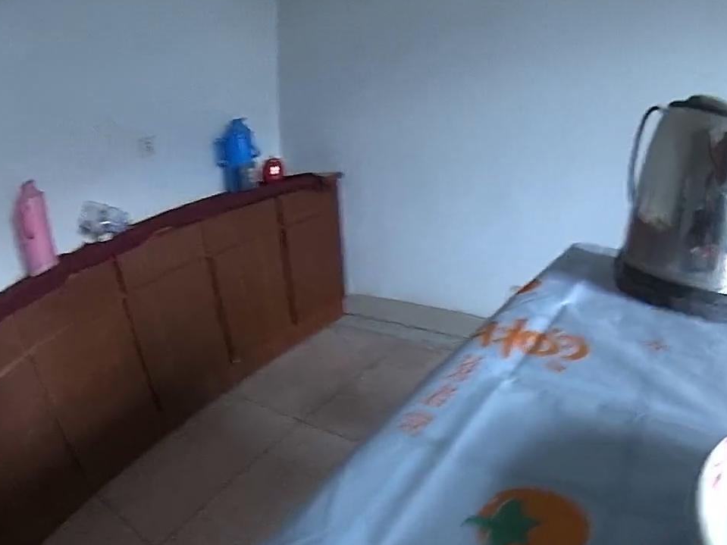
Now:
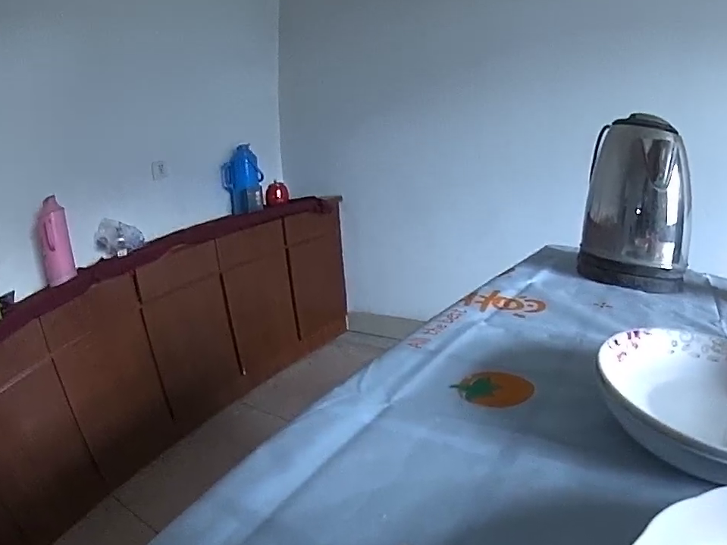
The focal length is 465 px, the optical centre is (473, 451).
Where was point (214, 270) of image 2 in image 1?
[202, 253]
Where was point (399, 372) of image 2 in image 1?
[388, 487]
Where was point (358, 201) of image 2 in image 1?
[360, 176]
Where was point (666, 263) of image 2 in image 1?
out of view
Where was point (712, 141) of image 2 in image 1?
out of view
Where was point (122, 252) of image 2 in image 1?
[106, 236]
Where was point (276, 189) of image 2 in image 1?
[271, 165]
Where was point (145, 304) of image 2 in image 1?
[127, 292]
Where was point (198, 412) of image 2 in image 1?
[187, 404]
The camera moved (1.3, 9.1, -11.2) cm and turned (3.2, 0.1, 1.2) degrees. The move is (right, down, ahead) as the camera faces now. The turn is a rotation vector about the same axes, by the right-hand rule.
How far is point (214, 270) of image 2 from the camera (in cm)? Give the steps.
Same point in image 1: (202, 253)
Lens distortion: too large to triangulate
Depth ~ 156.7 cm
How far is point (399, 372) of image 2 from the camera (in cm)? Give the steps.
Same point in image 1: (388, 487)
Lens distortion: small
With the camera's turn undone = (388, 487) rotated by (-3.2, -0.1, -1.2) degrees = (388, 515)
Parallax in y = 515 - 372 = 143 px
Pixels from centre = 515 - 451 = 64 px
Depth = (focal length * move down - pixels from centre * move ahead) / parallax = (465 * 9.1 - 64 * (-11.2)) / 143 = (4231.5 - (-716.8)) / 143 = 4948.3 / 143 = 34.6 cm
